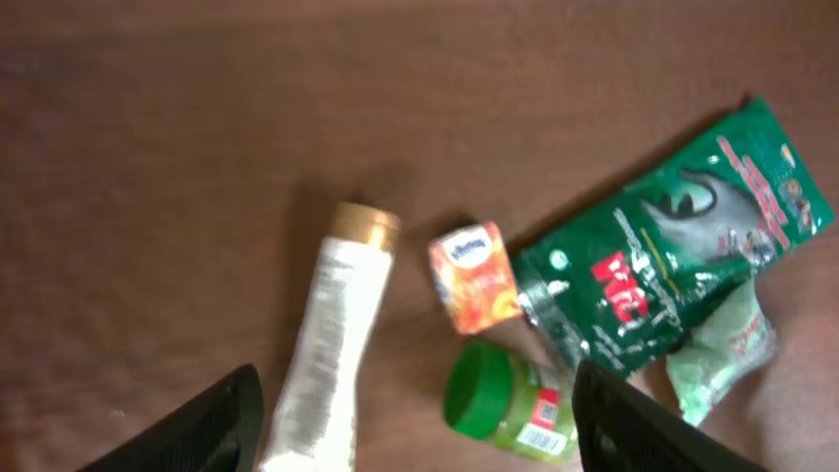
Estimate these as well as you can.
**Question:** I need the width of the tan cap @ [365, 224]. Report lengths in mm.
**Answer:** 24 mm

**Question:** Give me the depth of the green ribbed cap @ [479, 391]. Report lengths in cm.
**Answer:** 28.0 cm

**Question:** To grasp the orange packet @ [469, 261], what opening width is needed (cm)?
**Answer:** 5.7 cm

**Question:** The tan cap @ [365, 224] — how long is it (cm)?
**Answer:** 4.4 cm

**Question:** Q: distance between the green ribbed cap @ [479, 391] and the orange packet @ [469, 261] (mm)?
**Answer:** 93 mm

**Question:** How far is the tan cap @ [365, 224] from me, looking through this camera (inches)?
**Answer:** 11.5 in

